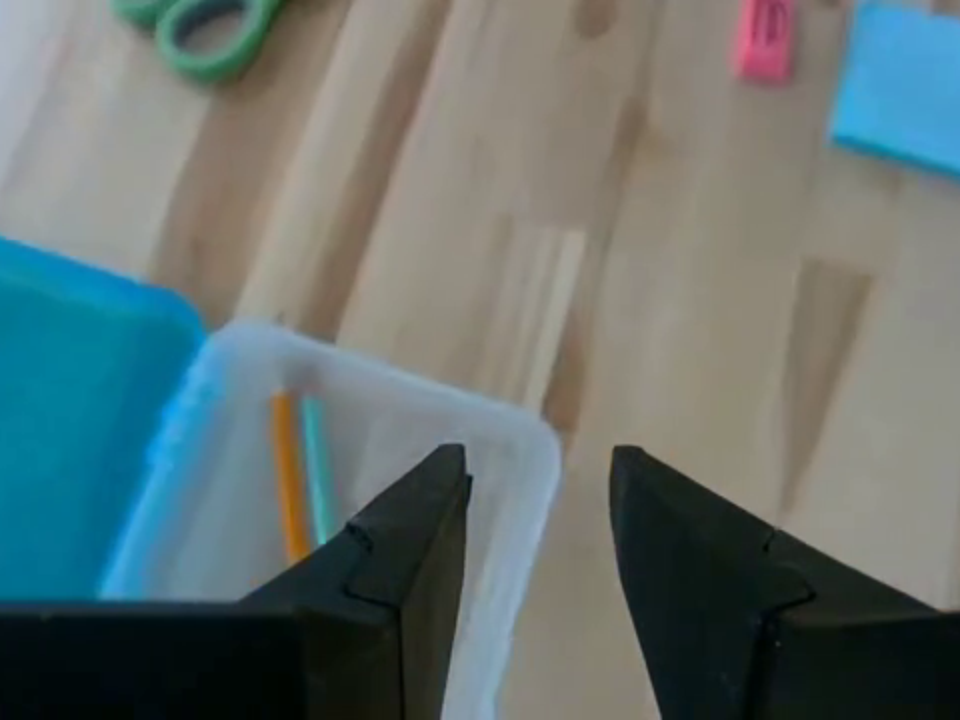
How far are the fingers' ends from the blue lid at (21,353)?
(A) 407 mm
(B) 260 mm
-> (B)
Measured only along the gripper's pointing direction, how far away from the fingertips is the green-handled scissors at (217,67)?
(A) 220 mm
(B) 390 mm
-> (A)
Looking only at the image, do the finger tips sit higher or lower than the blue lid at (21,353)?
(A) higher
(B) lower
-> (B)
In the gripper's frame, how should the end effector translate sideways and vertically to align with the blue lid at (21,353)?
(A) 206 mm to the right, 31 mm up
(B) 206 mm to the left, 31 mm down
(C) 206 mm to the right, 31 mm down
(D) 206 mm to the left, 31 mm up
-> (B)
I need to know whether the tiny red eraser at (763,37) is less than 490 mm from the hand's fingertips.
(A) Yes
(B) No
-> (A)
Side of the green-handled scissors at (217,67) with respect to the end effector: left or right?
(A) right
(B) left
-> (B)
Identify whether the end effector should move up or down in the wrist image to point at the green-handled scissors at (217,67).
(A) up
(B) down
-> (A)
